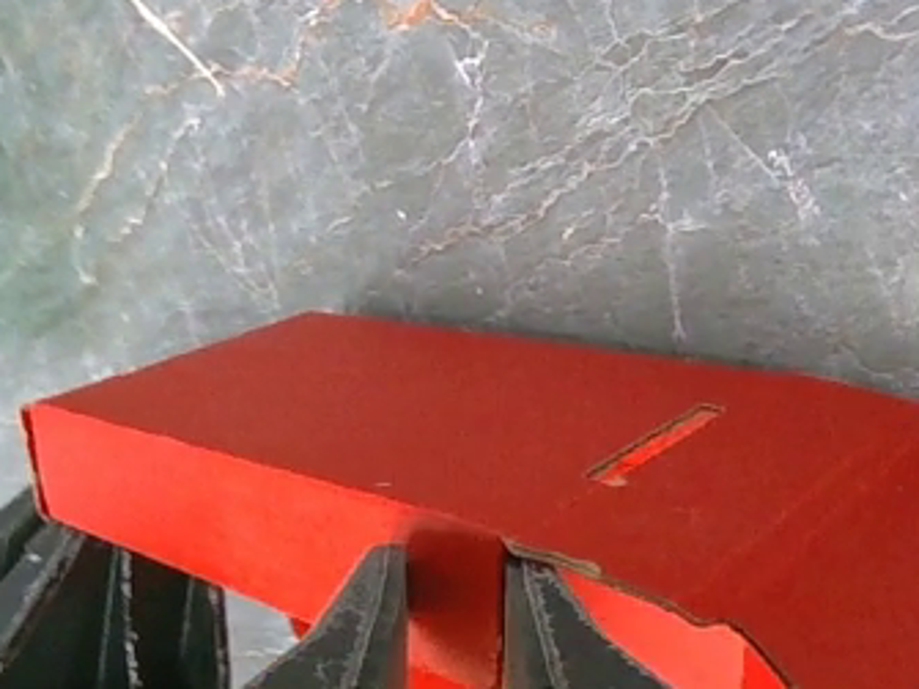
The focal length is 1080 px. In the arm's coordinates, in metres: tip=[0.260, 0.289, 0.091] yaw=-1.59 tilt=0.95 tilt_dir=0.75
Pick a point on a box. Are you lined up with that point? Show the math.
Box: pixel (503, 426)
Going straight down, the gripper lands at: (453, 574)
Gap right in the image ≈ -0.014 m (as if seen from straight overhead; perspective puts the point's pixel right of the landing spot)
Gap up in the image ≈ 0.015 m
Image right, in the arm's axes = (cos(yaw), sin(yaw)) = (cos(-1.59), sin(-1.59)) = (-0.019, -1.000)
Image up, in the arm's axes = (-sin(yaw), cos(yaw)) = (1.000, -0.019)
Move = gap right × image right + gap up × image up = -0.014 × (-0.019, -1.000) + 0.015 × (1.000, -0.019) = (0.015, 0.014) m
Target = tip + move = (0.260, 0.289) + (0.015, 0.014) = (0.275, 0.303) m
Distance to move = √(0.015² + 0.014²) = 0.021 m
Lined up (within 0.02 m)? 0.021 ≥ 0.02, so no
